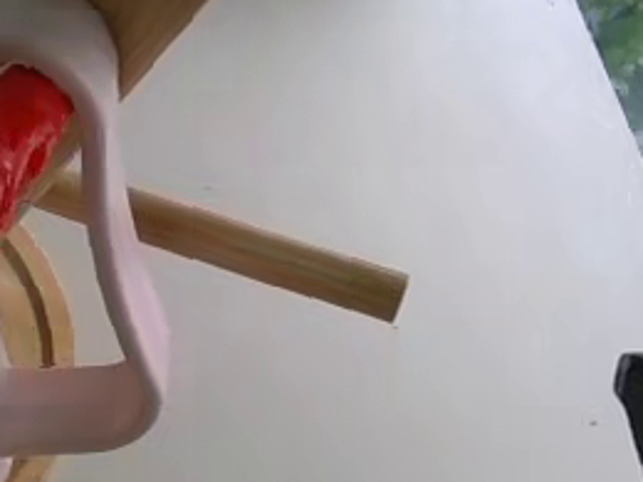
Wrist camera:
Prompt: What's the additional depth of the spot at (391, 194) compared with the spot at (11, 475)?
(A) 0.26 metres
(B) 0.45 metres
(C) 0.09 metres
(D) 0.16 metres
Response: D

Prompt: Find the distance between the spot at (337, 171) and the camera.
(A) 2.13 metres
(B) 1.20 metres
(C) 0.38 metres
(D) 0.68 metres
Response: C

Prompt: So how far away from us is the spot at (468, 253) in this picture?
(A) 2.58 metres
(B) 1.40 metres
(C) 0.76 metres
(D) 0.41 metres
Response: D

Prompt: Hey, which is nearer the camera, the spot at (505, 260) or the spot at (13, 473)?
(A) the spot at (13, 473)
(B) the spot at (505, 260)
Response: A

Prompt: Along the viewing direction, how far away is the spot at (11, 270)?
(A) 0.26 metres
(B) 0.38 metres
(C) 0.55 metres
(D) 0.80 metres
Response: A

